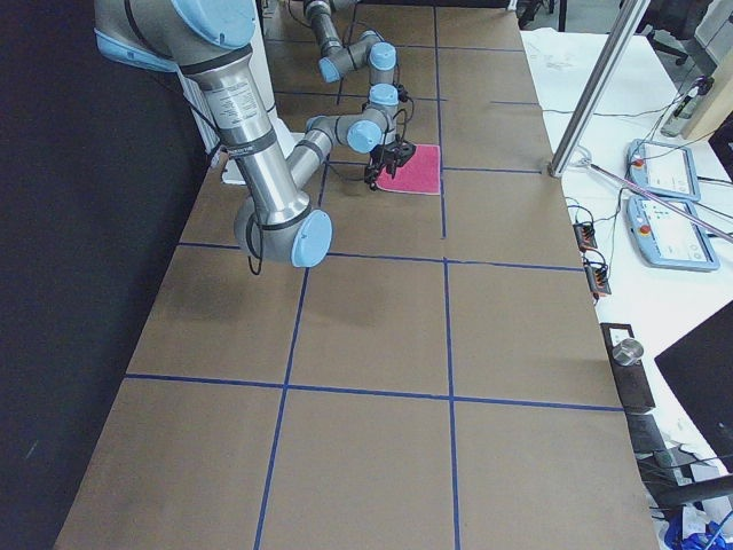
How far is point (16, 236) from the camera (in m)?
0.775
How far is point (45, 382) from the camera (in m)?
0.896
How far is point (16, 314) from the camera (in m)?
0.797
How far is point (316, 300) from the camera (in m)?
1.157
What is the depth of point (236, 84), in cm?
65.3
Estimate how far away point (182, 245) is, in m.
1.263
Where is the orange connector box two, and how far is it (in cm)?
(596, 272), 129.3 cm
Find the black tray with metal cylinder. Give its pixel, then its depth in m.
(632, 380), 1.066 m
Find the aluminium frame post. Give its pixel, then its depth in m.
(577, 125), 1.265 m
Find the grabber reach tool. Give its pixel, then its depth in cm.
(580, 157), 163.1 cm
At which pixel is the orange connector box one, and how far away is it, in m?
(585, 234), 1.372 m
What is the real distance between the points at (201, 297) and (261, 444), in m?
0.442
